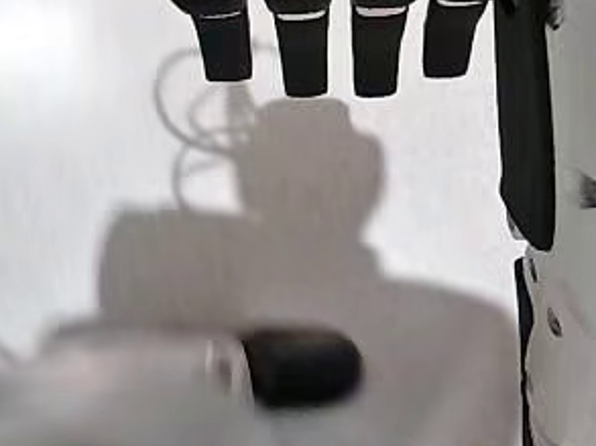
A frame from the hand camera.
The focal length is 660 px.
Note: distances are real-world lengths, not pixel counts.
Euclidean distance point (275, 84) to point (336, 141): 7.4 cm
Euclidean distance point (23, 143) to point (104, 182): 7.8 cm
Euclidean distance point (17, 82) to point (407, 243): 36.9 cm
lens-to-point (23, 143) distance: 58.2 cm
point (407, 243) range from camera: 57.7 cm
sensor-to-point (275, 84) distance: 57.4 cm
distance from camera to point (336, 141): 58.0 cm
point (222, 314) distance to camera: 57.7 cm
